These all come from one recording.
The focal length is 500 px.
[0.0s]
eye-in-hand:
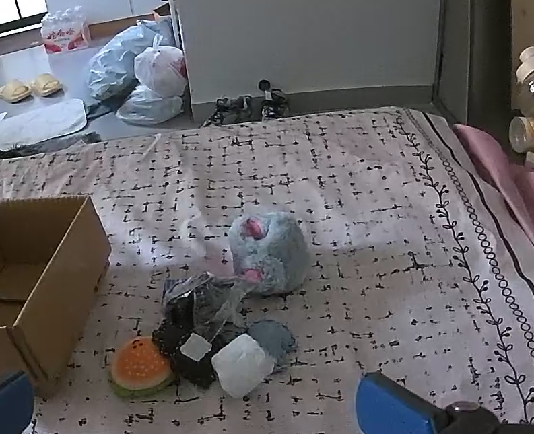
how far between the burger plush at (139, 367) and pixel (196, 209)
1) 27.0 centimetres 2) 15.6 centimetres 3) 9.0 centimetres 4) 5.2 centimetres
1)

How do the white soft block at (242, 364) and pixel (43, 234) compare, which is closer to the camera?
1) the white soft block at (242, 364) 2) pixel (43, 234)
1)

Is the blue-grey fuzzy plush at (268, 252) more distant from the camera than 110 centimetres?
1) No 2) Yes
1)

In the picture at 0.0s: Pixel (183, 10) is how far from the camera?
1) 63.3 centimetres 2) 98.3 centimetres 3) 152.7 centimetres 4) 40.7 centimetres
3)

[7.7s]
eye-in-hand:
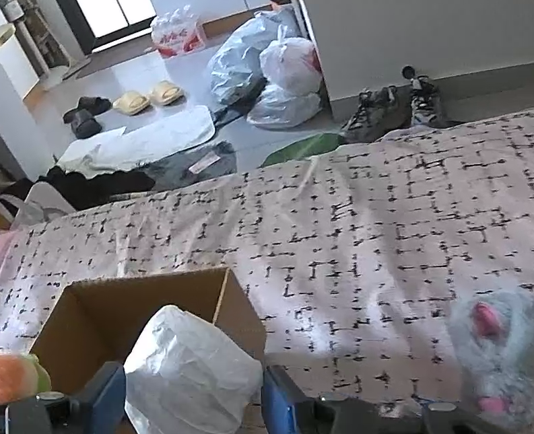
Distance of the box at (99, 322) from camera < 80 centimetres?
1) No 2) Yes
2)

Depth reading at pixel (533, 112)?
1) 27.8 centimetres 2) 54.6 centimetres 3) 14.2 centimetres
2)

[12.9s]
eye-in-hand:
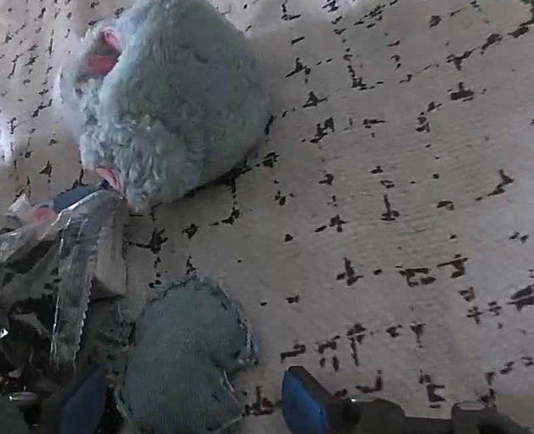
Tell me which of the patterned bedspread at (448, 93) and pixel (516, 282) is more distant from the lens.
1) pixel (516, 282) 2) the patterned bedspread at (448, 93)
2)

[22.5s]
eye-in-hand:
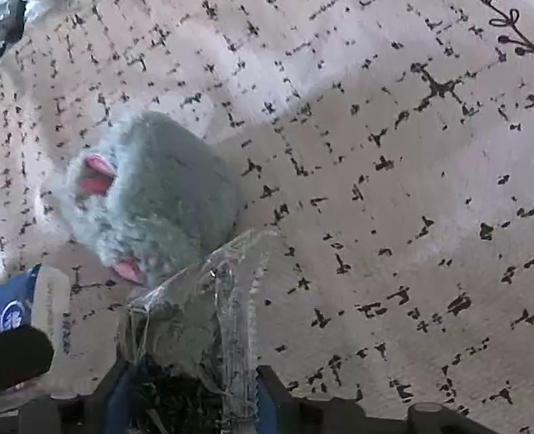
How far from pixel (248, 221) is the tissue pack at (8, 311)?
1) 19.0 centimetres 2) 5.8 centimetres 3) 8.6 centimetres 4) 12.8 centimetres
4)

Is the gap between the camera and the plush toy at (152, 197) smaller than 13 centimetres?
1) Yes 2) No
2)

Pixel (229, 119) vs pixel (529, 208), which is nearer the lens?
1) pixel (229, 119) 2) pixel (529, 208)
2)

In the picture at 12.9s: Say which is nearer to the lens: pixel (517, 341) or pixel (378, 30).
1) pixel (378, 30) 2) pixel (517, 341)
2)

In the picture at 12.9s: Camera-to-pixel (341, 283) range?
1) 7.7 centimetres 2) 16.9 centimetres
2)

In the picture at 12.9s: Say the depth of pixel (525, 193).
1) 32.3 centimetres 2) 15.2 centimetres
2)

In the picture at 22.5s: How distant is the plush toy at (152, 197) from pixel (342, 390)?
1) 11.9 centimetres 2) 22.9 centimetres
1)

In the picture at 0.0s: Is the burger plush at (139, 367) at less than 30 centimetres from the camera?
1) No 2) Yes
1)

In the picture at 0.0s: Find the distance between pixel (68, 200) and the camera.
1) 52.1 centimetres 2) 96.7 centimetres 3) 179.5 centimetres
1)

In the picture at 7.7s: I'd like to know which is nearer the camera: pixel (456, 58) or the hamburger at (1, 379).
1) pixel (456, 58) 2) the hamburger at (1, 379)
2)

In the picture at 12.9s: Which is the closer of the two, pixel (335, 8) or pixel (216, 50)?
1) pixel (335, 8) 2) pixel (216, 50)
2)

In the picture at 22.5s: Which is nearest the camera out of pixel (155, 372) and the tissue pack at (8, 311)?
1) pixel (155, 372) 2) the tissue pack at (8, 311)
1)

